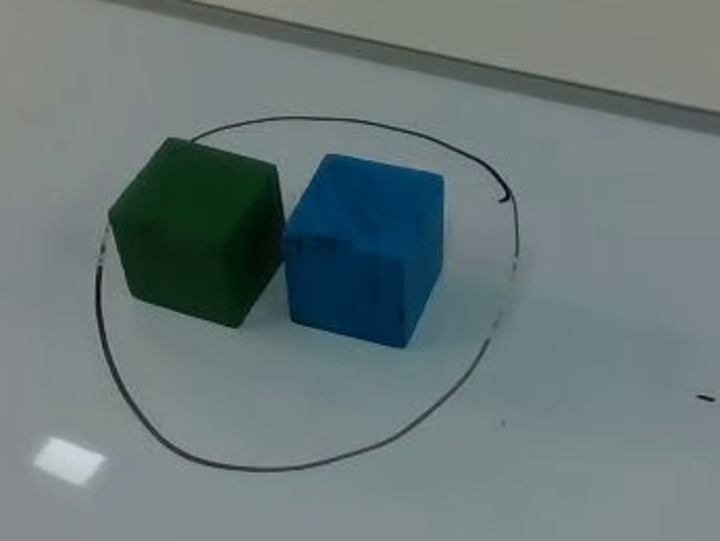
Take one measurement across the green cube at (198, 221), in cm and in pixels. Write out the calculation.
Physical span ≈ 6.7 cm
Edges: (174, 308), (218, 150)
Span in pixels = √((218 - 174)² + (308 - 150)²) = 164 px
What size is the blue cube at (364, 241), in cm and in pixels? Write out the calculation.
Physical span ≈ 6.9 cm
Edges: (342, 334), (383, 164)
Span in pixels = √((383 - 342)² + (334 - 164)²) = 175 px
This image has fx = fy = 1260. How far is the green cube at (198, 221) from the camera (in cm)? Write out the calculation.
Depth = focal length × physical span / span in pixels = 1260 × 6.7 / 164 = 51.5 cm
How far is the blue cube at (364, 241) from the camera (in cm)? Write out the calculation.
Depth = focal length × physical span / span in pixels = 1260 × 6.9 / 175 = 49.7 cm
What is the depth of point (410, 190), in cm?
48.7
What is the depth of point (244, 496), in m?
0.464
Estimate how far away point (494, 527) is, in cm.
45.0
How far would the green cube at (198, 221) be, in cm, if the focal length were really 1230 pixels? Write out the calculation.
Depth = focal length × physical span / span in pixels = 1230 × 6.7 / 164 = 50.2 cm
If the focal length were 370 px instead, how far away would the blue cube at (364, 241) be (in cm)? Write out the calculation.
Depth = focal length × physical span / span in pixels = 370 × 6.9 / 175 = 14.6 cm
